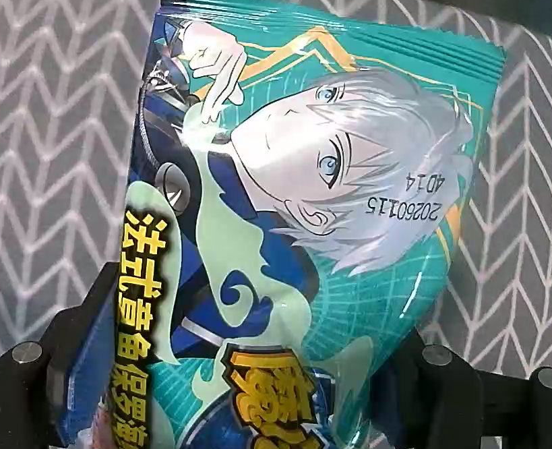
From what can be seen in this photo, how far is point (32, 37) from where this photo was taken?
0.228 meters

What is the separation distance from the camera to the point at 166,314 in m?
0.094

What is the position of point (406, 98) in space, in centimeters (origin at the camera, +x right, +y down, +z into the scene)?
(2.8, -2.6, 8.1)

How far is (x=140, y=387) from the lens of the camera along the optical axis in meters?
0.097

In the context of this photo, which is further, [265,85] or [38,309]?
[38,309]

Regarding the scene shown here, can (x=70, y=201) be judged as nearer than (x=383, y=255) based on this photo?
No

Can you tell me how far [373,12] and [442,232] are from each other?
201 millimetres

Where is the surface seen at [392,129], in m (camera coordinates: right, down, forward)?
(0.024, -0.019, 0.082)

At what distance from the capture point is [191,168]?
9.0cm

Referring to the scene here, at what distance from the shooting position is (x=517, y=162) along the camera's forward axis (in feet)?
0.772

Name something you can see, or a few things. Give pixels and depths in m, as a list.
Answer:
- teal bag [303, 204]: 0.087 m

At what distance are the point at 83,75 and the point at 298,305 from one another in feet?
0.711

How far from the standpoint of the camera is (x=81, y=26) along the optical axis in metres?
0.229

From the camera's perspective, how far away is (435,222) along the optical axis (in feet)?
0.277

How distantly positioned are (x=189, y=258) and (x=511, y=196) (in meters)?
0.224

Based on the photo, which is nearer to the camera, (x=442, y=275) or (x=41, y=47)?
(x=442, y=275)

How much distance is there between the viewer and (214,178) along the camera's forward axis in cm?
8.9
